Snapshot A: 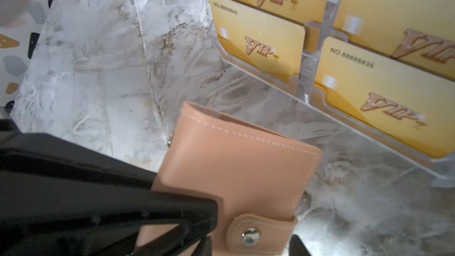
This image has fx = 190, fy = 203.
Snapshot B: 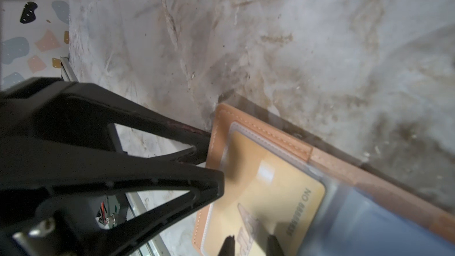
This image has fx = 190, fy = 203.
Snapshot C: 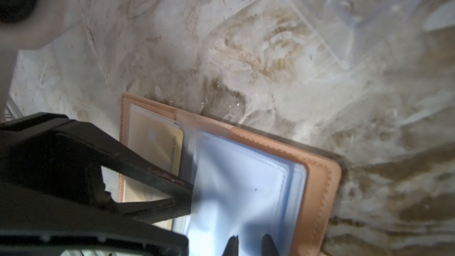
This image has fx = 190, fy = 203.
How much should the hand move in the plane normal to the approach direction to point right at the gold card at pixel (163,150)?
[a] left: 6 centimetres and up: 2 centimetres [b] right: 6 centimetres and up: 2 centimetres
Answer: a
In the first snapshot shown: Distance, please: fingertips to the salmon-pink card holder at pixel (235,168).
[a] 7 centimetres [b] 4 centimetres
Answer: b
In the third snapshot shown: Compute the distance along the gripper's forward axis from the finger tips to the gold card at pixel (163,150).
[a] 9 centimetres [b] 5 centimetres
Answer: b
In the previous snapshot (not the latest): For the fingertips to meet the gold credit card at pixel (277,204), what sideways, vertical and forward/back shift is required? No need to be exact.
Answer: right: 1 centimetre, up: 2 centimetres and forward: 1 centimetre
